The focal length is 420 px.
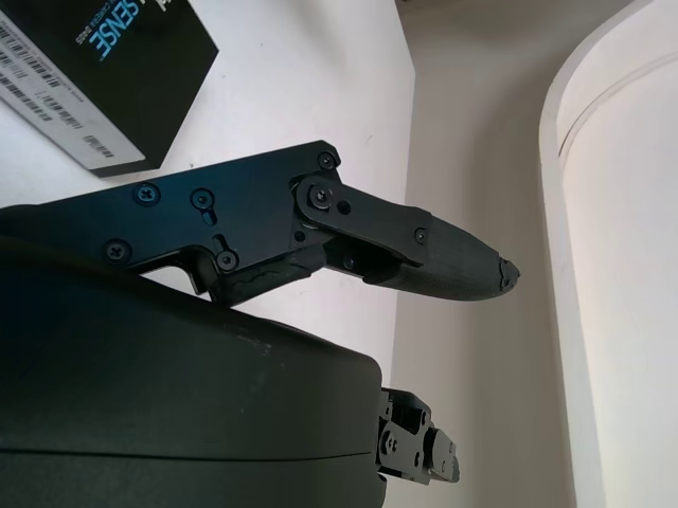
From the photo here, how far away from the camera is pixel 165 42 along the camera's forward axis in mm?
201

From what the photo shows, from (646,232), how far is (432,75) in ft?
1.925

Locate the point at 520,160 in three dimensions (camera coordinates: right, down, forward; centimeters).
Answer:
(34.7, -19.1, 83.4)

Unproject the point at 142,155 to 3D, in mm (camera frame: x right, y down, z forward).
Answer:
(-96, -47, 193)

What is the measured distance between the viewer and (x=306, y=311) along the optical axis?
430mm

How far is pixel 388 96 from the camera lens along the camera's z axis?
0.694 m

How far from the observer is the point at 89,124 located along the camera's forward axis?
0.179 metres

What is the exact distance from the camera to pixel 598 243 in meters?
0.721

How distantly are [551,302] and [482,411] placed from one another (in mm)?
206

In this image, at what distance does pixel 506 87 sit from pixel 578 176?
27.6cm

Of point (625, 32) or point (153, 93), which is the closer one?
point (153, 93)

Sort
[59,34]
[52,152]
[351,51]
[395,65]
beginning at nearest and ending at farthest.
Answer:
1. [59,34]
2. [52,152]
3. [351,51]
4. [395,65]

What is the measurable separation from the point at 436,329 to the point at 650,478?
14.15 inches

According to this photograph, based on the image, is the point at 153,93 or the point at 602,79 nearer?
the point at 153,93

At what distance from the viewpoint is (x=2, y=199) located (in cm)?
17.5

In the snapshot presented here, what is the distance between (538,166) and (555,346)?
316 mm

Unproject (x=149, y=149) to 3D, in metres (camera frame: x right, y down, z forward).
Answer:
(-0.093, -0.050, 0.195)

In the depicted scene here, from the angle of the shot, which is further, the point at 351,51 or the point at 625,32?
the point at 625,32

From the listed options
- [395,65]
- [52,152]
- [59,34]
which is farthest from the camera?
[395,65]

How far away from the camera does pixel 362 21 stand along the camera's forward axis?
59.3cm

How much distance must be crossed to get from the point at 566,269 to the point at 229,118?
0.533 meters

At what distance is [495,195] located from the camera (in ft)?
2.687

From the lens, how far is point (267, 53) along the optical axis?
1.201ft
